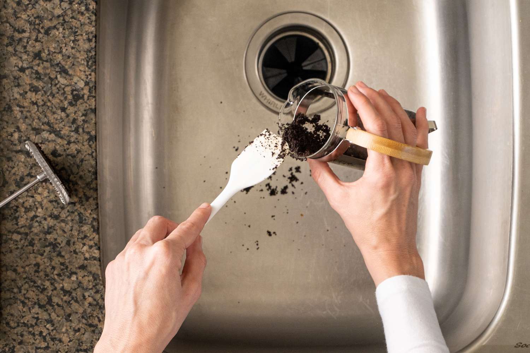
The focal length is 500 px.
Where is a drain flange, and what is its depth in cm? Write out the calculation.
Location: (293, 57)
Opposite edges: (245, 75), (341, 37)
Size in pixels = sqrt((341 - 245)^2 + (75 - 37)^2) = 103 px
Actual size: about 11.4 cm
Distance from the camera = focal length * actual size / size in pixels = 500 * 11.4 / 103 = 55.3 cm
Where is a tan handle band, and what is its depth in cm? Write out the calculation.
Location: (388, 147)
Opposite edges: (346, 133), (430, 159)
Size in pixels = sqrt((430 - 346)^2 + (159 - 133)^2) = 88 px
Actual size: about 7.5 cm
Distance from the camera = focal length * actual size / size in pixels = 500 * 7.5 / 88 = 42.6 cm
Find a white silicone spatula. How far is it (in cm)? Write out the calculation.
Location: (251, 167)
Opposite edges: (206, 222), (278, 136)
Size in pixels = sqrt((278 - 206)^2 + (222 - 136)^2) = 112 px
Actual size: about 10.8 cm
Distance from the camera = focal length * actual size / size in pixels = 500 * 10.8 / 112 = 48.2 cm
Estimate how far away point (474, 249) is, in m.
0.55
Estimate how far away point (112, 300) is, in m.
0.43
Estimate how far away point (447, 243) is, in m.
0.56
